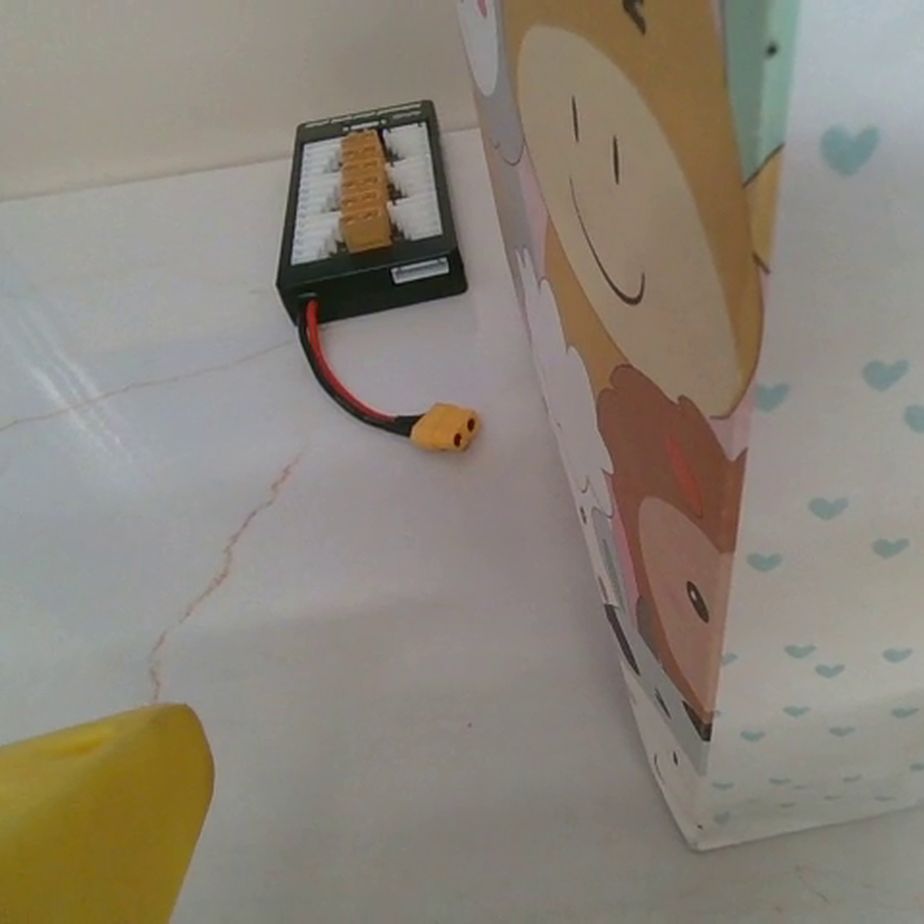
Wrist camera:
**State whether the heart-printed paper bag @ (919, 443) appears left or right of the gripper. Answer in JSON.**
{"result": "right"}

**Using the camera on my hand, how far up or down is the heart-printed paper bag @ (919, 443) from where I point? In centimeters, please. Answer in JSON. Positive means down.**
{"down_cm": -4.4}

